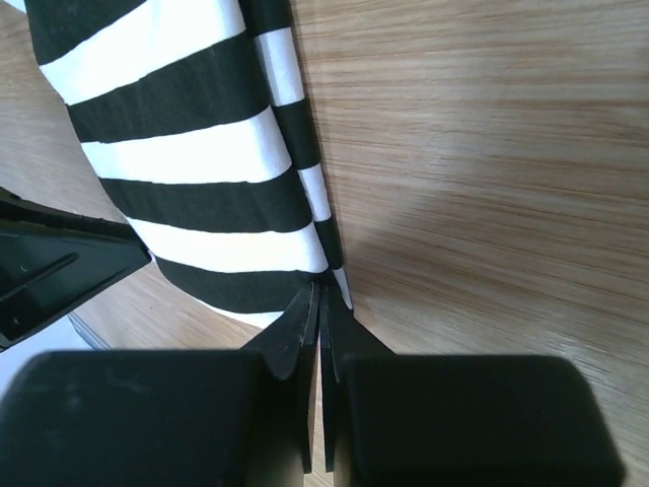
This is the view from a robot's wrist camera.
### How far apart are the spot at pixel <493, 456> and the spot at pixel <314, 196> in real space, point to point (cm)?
10.4

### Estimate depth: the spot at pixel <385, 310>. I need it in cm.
14.0

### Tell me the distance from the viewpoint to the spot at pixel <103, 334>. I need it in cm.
58.0

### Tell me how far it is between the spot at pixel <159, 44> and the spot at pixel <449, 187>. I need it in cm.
9.5

